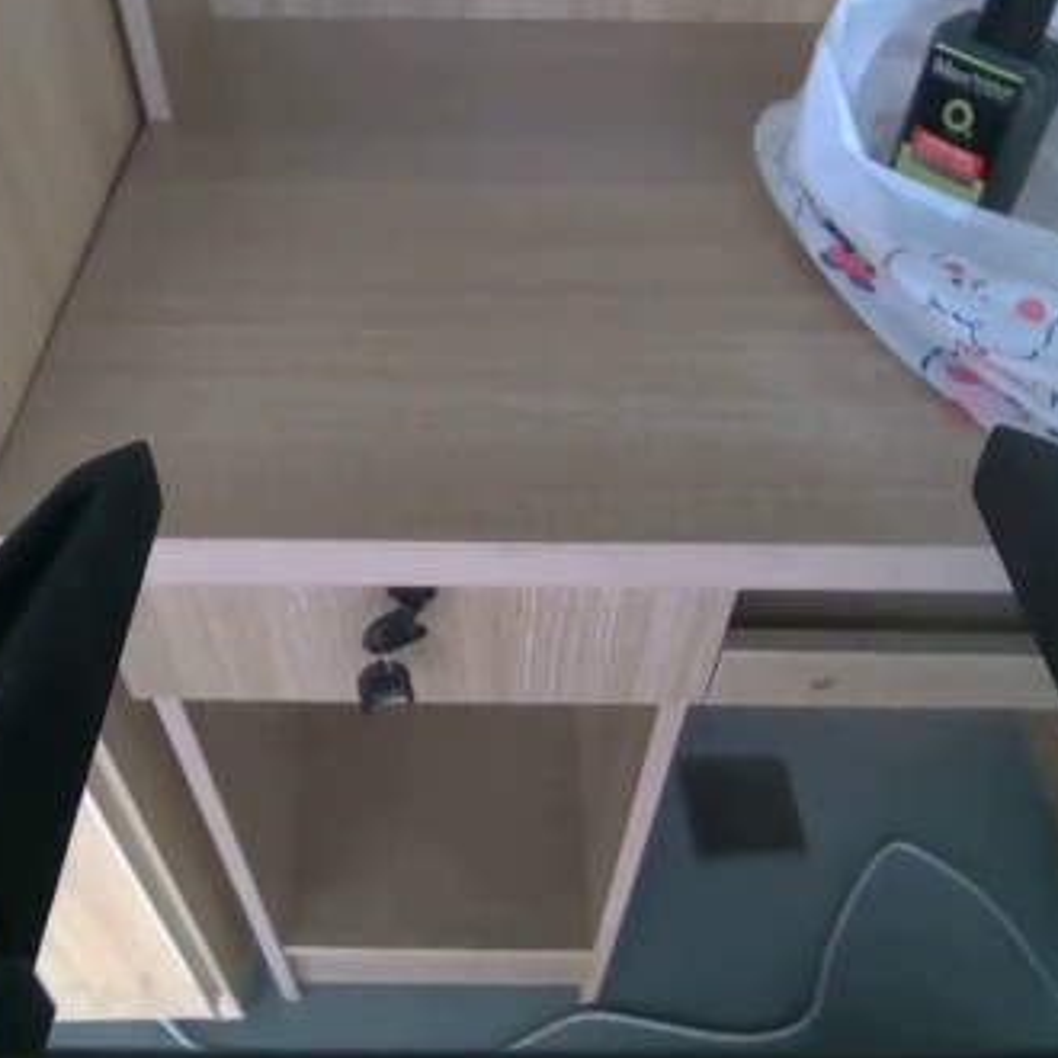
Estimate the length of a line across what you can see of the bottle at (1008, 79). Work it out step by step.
Actual size ~ 6.6 cm
Edge pixels: (932, 45), (1057, 102)
Size in the image = sqrt((1057 - 932)**2 + (102 - 45)**2) = 137 px
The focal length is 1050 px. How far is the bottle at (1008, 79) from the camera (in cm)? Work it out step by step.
Depth = focal length * actual size / size in the image = 1050 * 6.6 / 137 = 50.6 cm
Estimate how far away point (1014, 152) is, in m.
0.523
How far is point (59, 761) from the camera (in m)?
0.101
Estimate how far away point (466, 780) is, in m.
0.986
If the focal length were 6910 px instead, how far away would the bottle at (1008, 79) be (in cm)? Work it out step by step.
Depth = focal length * actual size / size in the image = 6910 * 6.6 / 137 = 332.9 cm
